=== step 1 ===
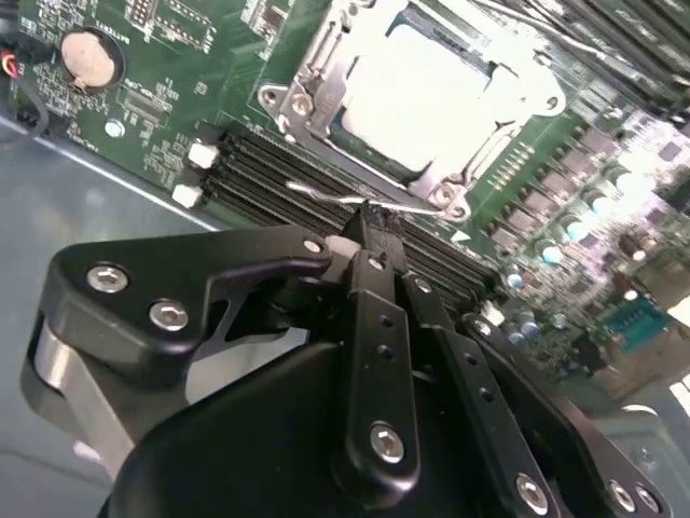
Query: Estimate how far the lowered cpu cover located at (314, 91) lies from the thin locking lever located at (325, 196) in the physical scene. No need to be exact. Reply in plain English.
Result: Estimated: 5 cm.
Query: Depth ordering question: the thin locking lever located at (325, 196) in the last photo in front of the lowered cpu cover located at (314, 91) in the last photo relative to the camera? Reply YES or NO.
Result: NO
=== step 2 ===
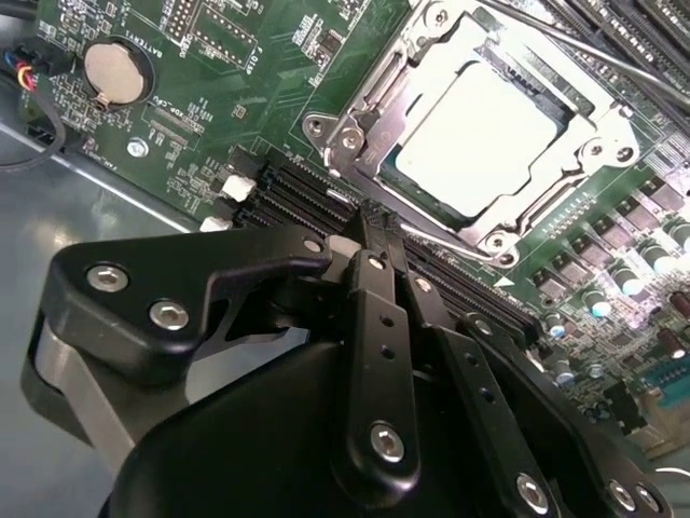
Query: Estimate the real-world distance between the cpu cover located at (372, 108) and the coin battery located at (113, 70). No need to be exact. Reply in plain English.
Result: Somewhere around 9 cm.
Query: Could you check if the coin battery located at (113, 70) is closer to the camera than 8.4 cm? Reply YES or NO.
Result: NO
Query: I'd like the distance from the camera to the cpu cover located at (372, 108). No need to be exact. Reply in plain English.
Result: Somewhere near 14 cm.
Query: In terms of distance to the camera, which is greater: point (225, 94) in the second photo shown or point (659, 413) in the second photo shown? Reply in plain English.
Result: The more distant is point (659, 413) in the second photo shown.
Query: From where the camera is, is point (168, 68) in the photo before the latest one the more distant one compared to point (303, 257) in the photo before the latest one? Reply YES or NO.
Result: YES
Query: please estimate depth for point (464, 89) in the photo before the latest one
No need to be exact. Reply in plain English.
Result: 16 cm or so.
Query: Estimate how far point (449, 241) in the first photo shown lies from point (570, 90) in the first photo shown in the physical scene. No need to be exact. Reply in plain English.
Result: Around 8 cm, point to point.
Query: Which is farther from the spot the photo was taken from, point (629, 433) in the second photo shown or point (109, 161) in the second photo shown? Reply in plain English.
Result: That would be point (629, 433) in the second photo shown.
